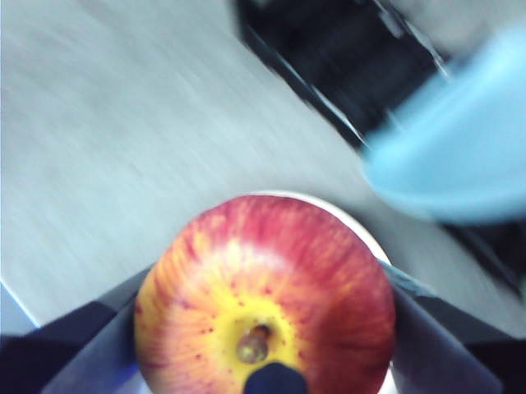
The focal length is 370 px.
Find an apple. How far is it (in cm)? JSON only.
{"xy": [265, 281], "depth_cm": 8.2}
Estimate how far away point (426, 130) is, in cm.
28.9
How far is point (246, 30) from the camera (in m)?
0.329
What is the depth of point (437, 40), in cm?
33.9
